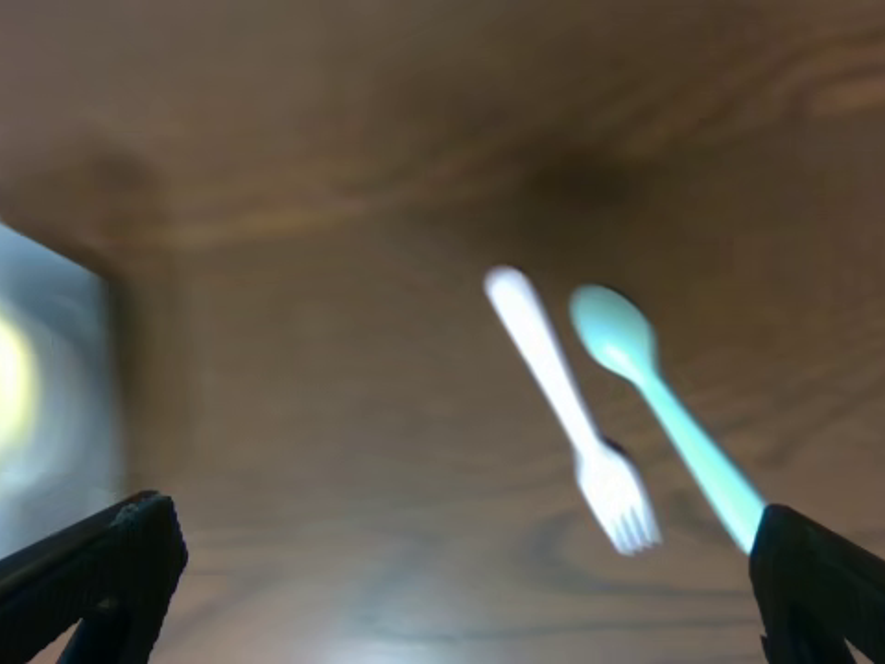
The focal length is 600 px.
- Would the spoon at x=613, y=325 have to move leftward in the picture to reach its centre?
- Yes
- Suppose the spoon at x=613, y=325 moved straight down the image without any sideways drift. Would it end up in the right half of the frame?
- Yes
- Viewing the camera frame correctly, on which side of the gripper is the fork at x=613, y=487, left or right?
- Right
